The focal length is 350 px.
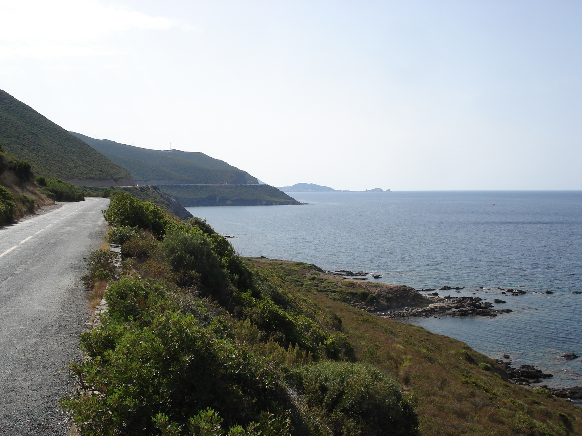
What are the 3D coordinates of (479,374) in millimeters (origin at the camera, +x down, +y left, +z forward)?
(9008, -10845, 19969)

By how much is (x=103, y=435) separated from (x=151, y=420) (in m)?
0.46

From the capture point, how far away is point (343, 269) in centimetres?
5281

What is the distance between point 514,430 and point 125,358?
16058 mm

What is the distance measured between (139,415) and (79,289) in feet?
18.7

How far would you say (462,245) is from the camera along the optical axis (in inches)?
2680

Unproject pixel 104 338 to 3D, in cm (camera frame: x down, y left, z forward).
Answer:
(166, 256, 477)

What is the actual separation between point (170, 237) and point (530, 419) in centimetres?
1664

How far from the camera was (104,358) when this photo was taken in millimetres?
4523

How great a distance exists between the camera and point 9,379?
4.59 m

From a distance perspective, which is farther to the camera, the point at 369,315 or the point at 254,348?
the point at 369,315

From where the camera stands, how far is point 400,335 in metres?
24.1

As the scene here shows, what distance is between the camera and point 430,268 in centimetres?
5231

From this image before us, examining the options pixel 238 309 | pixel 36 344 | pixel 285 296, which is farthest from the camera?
pixel 285 296

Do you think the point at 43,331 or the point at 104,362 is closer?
the point at 104,362

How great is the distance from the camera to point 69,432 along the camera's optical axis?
380 cm

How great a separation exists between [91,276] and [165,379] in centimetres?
605

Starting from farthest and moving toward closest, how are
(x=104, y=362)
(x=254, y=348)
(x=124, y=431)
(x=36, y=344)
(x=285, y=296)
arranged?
1. (x=285, y=296)
2. (x=254, y=348)
3. (x=36, y=344)
4. (x=104, y=362)
5. (x=124, y=431)

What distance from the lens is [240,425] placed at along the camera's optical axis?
12.4 feet

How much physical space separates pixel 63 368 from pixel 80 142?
8010 cm

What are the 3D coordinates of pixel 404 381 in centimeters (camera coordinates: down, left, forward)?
(723, -500, 1534)

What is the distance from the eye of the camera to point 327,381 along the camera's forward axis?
7.10m

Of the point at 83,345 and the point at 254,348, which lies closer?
the point at 83,345
